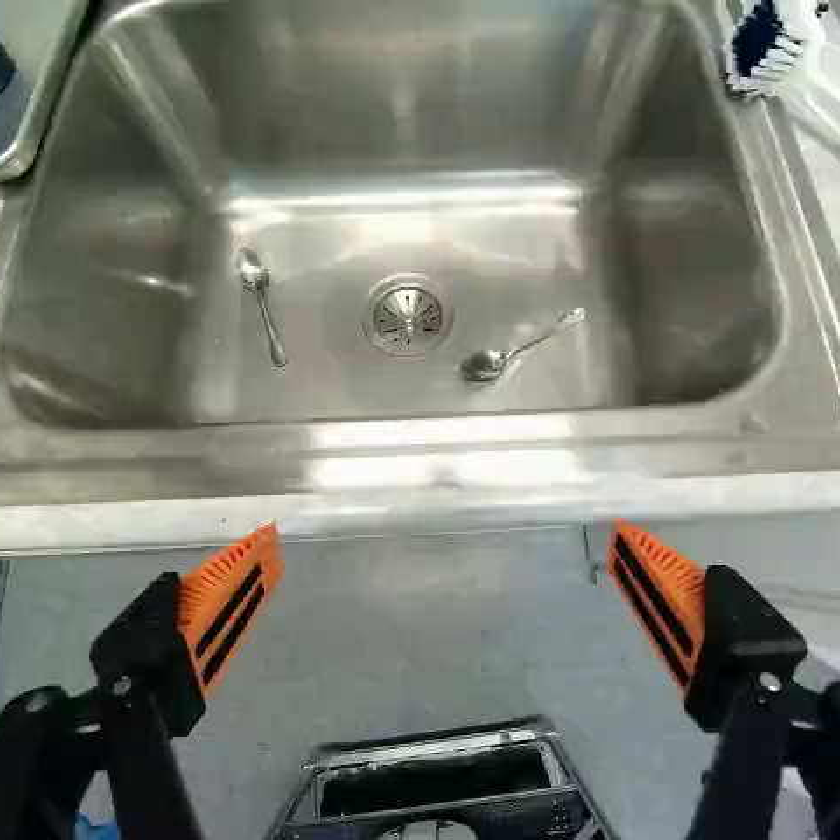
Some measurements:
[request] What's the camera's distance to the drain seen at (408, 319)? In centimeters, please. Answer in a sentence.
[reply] Looking through the camera, the drain seen at (408, 319) is about 51.6 cm away.
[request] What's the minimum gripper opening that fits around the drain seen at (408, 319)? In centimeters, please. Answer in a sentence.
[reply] The breadth of the drain seen at (408, 319) is about 10.1 cm.
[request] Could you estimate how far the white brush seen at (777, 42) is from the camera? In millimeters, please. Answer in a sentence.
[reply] The camera sees the white brush seen at (777, 42) at a depth of 287 mm.
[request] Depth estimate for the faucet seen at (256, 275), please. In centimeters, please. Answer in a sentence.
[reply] The faucet seen at (256, 275) sits 50.7 cm from the camera.
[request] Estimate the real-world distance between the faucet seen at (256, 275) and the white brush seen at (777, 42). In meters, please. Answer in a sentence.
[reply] A straight line from the faucet seen at (256, 275) to the white brush seen at (777, 42) would be 0.524 m long.
